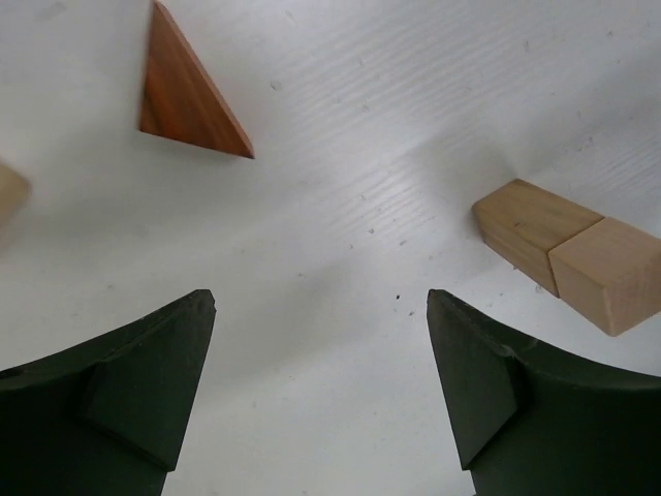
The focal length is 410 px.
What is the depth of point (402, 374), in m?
0.266
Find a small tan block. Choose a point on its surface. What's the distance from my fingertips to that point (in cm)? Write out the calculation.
Where the fingertips would meet: at (317, 297), depth: about 14.9 cm
Small tan block: at (606, 269), depth: about 14.7 cm
Ahead = object depth - fingertip depth = 14.7 - 14.9 = -0.2 cm
Right of the fingertips: about 10.6 cm
Down from the fingertips: about -1.1 cm
Total distance = sqrt(ahead^2 + right^2 + down^2) = sqrt((-0.2)^2 + 10.6^2 + (-1.1)^2) = 10.7 cm
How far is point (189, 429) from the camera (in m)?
0.245
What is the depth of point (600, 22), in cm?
19.1
